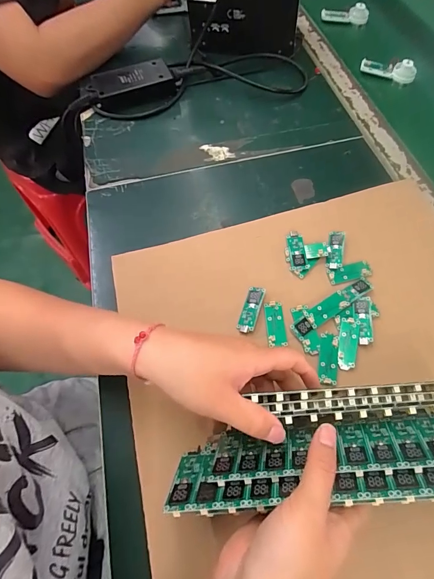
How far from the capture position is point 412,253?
0.373 meters

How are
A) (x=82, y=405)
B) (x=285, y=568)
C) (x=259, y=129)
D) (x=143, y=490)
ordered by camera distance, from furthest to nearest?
1. (x=259, y=129)
2. (x=82, y=405)
3. (x=143, y=490)
4. (x=285, y=568)

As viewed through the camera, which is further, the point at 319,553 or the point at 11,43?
the point at 11,43

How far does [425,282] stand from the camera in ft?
1.205

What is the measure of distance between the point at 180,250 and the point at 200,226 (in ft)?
0.131

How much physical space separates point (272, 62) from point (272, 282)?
16.28 inches

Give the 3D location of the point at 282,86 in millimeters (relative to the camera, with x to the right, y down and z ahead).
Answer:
(108, -334, 509)

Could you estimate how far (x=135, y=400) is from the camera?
1.107ft

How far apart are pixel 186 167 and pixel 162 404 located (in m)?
0.300

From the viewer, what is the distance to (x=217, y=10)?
501 mm

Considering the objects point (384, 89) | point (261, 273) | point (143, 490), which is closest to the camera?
point (143, 490)

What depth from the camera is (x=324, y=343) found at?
33.7 centimetres

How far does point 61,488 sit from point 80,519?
29mm

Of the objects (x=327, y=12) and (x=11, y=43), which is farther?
(x=327, y=12)

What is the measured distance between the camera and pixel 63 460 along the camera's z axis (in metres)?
0.296

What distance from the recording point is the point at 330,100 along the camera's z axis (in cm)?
49.8

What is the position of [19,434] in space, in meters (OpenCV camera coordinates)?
(-0.135, 0.098, 0.274)

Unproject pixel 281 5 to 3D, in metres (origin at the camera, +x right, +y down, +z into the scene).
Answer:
(0.102, -0.451, 0.480)

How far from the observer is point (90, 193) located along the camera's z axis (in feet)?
1.481

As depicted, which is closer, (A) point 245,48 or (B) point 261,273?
(B) point 261,273

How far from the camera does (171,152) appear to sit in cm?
47.3

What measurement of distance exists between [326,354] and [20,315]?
26.9 cm

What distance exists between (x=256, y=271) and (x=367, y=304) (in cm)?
12.6
